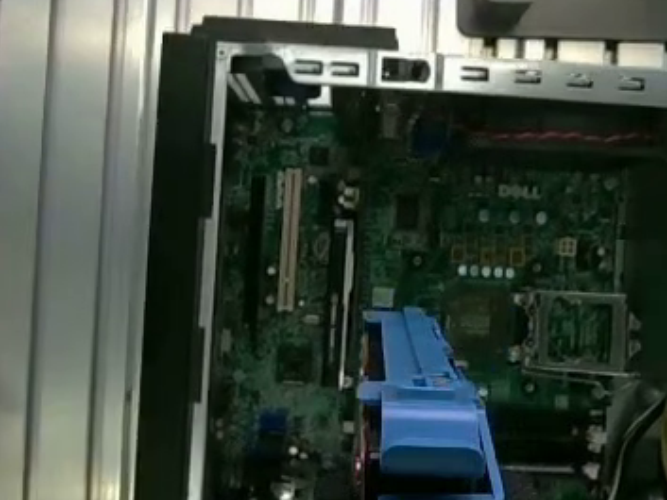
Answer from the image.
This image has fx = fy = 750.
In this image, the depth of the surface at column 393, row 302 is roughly 46 cm.
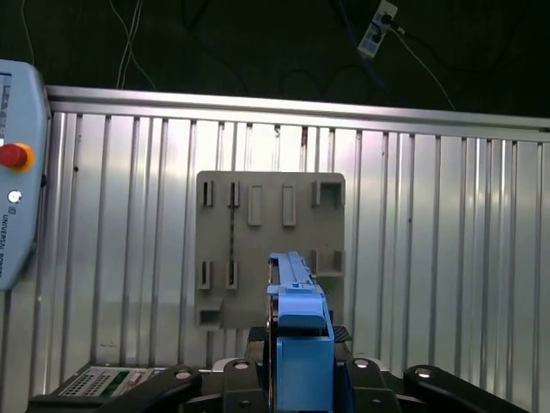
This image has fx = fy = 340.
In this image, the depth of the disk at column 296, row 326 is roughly 13 cm.
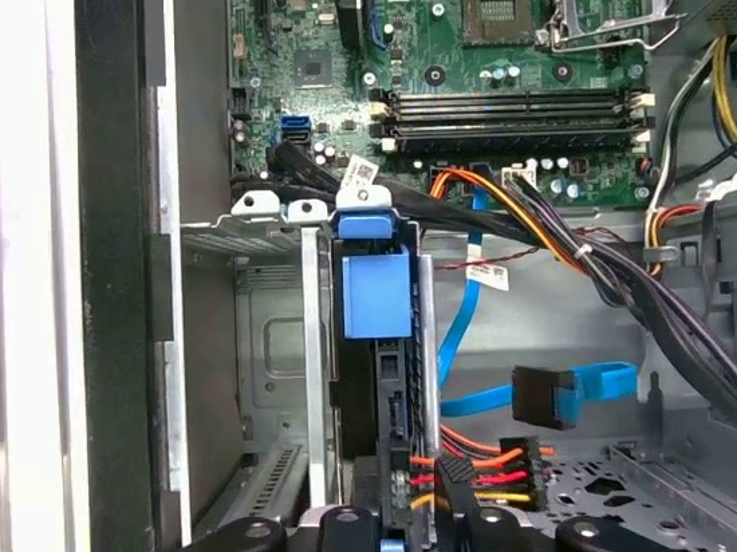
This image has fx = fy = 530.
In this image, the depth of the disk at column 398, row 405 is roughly 17 cm.
